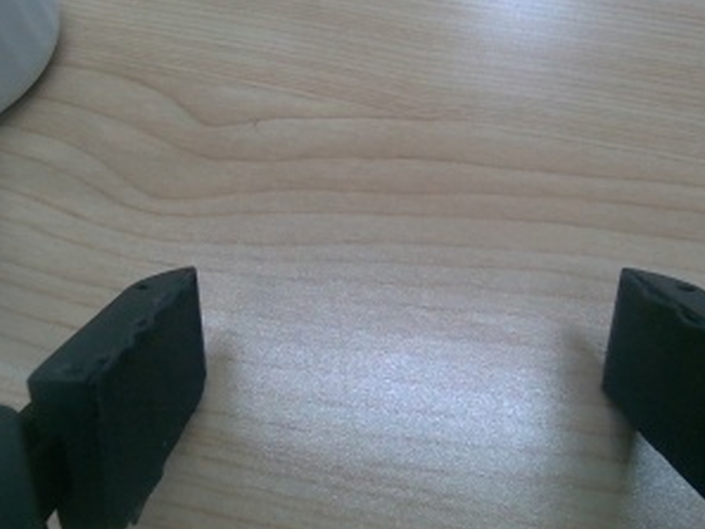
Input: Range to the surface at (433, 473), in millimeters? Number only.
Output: 94
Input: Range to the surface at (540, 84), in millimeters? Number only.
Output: 141
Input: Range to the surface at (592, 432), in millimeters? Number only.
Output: 97
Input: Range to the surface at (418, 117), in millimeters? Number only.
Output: 136
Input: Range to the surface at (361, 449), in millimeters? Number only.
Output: 96
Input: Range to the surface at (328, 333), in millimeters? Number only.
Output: 108
